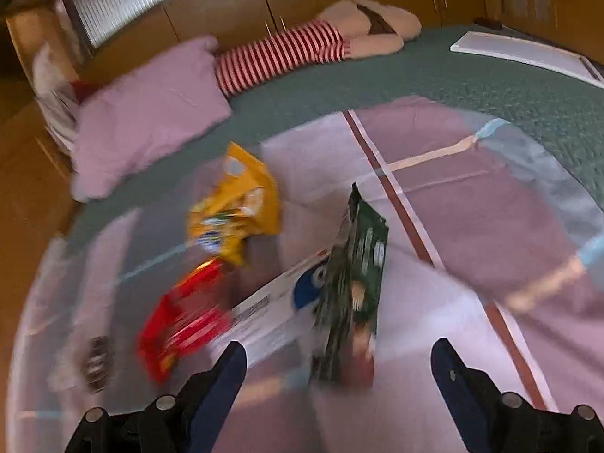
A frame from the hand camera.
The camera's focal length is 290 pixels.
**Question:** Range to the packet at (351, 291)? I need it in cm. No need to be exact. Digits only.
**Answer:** 18

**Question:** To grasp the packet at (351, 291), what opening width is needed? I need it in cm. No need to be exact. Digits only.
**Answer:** 4

